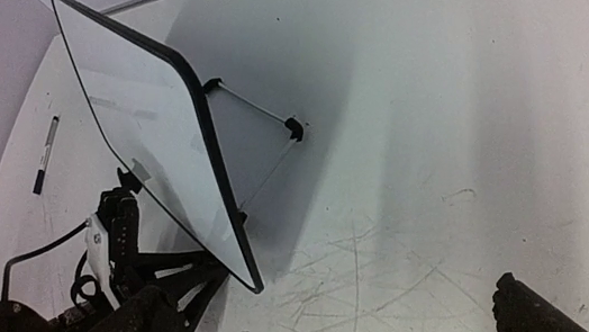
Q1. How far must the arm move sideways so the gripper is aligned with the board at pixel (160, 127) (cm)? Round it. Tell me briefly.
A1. About 11 cm left, I think.

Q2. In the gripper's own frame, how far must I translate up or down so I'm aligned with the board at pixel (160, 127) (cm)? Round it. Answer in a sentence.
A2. Move 2 cm down.

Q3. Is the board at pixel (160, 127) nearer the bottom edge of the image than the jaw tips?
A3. No.

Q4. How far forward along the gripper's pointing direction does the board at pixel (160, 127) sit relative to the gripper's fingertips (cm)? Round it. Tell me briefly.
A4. 14 cm along the approach axis.

